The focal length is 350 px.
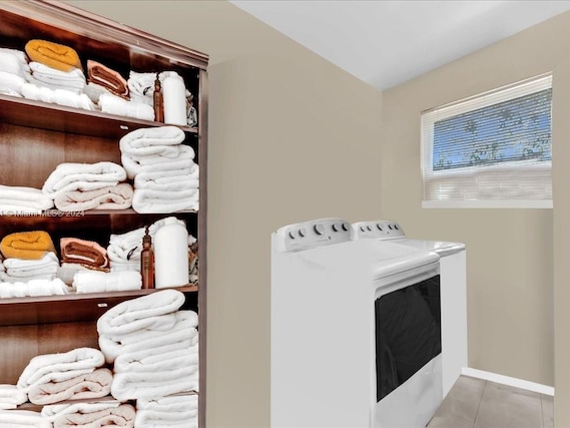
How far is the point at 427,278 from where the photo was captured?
4.83 feet

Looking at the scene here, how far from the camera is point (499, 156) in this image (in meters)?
1.79

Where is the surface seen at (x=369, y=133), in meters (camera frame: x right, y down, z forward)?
(0.56, -0.53, 2.31)

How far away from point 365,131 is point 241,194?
1.04 meters

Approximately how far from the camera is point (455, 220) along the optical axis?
1.98 metres

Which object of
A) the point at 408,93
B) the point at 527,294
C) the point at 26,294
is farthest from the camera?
the point at 408,93

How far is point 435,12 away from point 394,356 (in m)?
1.55

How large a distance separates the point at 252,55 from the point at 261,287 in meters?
1.19

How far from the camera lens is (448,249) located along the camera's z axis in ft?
5.75

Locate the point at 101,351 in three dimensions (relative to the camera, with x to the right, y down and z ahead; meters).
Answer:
(-0.69, 0.52, 1.29)

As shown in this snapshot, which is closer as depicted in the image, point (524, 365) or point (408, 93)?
point (524, 365)

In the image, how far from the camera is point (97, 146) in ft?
4.58

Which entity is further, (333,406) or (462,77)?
(462,77)

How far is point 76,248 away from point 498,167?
1.97 m

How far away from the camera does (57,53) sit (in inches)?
47.9

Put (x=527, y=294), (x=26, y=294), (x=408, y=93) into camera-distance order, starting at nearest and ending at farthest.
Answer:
(x=26, y=294), (x=527, y=294), (x=408, y=93)

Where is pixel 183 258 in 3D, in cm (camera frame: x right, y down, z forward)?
(-41, 18, 138)

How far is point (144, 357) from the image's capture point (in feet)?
4.28

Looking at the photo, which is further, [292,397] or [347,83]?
[347,83]

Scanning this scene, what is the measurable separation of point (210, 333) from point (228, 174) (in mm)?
748

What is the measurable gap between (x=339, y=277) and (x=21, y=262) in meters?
1.08

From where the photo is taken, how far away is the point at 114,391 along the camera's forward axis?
48.6 inches

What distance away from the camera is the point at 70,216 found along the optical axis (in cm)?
122
